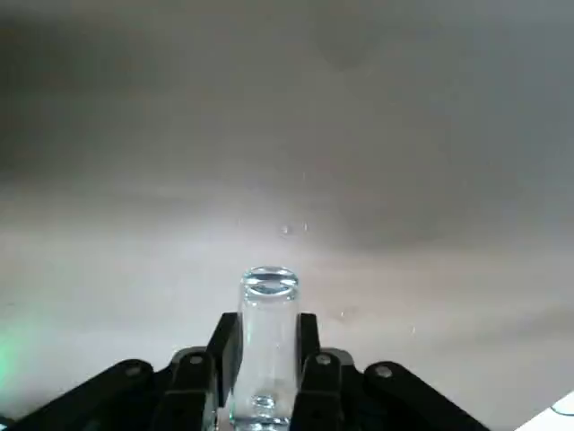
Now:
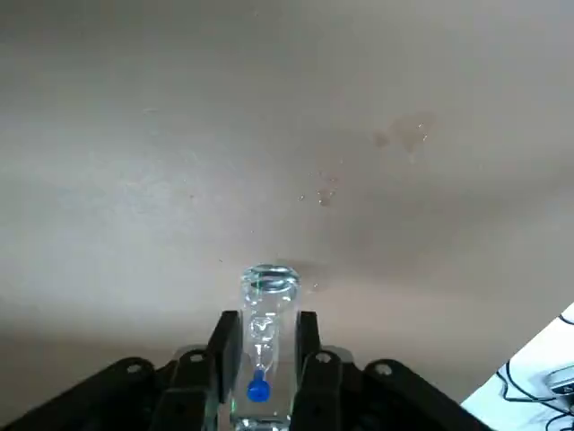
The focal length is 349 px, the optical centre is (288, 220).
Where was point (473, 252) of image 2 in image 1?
[431, 368]
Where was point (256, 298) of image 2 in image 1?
moved
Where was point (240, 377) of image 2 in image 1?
moved
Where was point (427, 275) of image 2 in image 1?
hidden
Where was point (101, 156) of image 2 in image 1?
[107, 329]
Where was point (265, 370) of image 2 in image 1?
moved
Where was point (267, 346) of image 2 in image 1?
moved
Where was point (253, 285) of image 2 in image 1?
moved
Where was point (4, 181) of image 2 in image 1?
[48, 343]
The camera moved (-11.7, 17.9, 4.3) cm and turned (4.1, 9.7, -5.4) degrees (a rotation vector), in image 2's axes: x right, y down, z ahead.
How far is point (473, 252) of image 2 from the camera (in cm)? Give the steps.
Same point in image 1: (431, 368)
Lens distortion: small
Without the rotation = (431, 368) rotated by (-4.1, -9.7, 5.4) degrees = (354, 400)
Shift in y = 400 − 252 = 148 px
Pixels from centre = 400 − 220 = 180 px
Depth = (focal length × move down − pixels from centre × move ahead) ÷ shift = (349 × 17.9 − 180 × 4.3) ÷ 148 = (6247.1 − 774) ÷ 148 = 5473.1 ÷ 148 = 37.0 cm
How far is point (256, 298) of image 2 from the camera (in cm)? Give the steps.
Same point in image 1: it moved, so can't triangulate
Estimated depth ≈ 14.5 cm
